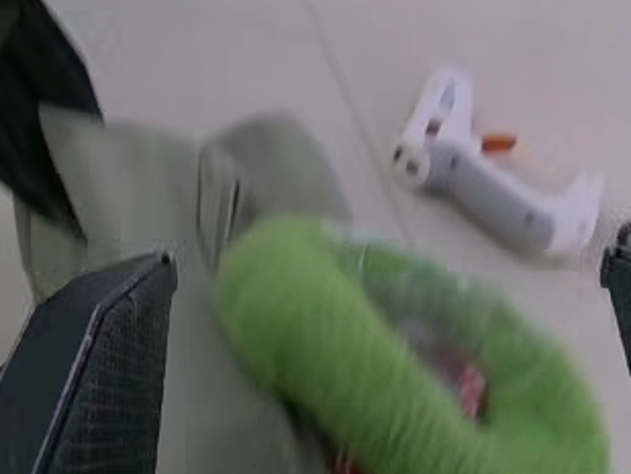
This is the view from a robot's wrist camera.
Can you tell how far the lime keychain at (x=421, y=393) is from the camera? 14.2 cm
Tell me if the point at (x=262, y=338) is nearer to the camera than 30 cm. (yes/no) yes
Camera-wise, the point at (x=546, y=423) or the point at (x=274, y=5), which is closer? the point at (x=546, y=423)
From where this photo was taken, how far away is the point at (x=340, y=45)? 54.2 cm
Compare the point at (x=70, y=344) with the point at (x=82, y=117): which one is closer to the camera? the point at (x=70, y=344)
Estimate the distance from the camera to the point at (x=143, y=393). 8.7 cm
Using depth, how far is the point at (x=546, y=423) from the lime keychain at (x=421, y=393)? 2.8 cm
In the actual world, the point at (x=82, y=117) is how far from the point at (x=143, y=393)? 12.5 cm
